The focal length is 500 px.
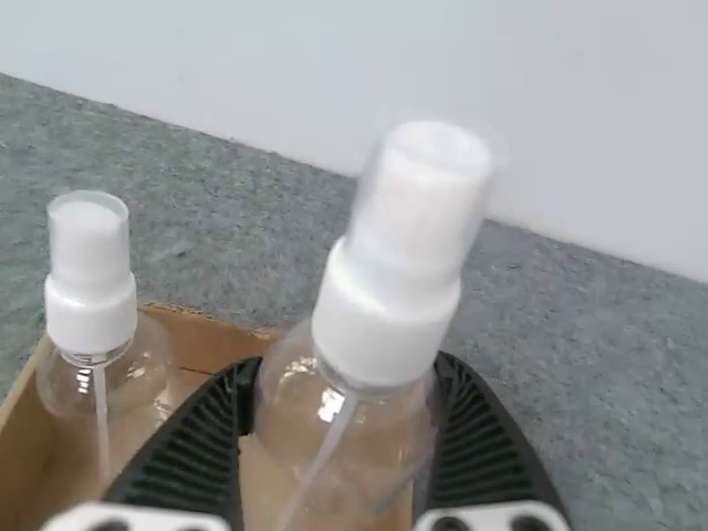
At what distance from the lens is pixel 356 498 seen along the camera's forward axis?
119 millimetres

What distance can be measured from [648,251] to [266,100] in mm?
419

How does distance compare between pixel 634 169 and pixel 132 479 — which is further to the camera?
pixel 634 169

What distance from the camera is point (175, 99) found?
1.611 ft

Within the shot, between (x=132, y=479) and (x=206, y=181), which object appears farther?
(x=206, y=181)

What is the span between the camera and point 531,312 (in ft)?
1.433

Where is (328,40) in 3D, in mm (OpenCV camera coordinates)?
(-31, -194, 428)

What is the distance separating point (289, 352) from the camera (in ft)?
0.378

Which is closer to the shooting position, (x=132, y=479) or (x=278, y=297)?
(x=132, y=479)

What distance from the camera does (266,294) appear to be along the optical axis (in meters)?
0.397

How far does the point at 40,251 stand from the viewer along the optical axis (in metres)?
0.379

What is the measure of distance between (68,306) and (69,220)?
1.24 inches

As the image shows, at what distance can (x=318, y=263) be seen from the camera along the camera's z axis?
428 mm

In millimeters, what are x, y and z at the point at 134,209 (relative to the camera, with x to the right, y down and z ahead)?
(-194, -48, 424)

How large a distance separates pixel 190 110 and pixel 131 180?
10.3cm

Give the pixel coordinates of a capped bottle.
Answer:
(382, 332)

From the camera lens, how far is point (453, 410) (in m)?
0.105

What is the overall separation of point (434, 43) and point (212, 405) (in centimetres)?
38.9
